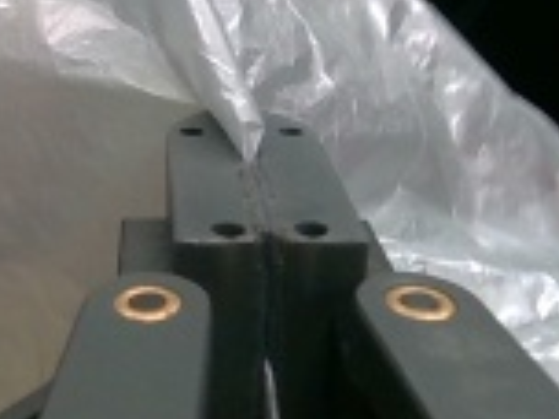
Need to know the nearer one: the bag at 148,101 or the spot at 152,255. the spot at 152,255
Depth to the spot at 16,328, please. around 143 millimetres
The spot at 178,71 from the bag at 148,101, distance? around 7 millimetres
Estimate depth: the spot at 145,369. around 65 millimetres
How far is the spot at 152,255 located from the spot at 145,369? around 26 millimetres
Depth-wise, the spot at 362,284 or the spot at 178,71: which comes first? the spot at 362,284
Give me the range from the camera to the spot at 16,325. around 143 millimetres
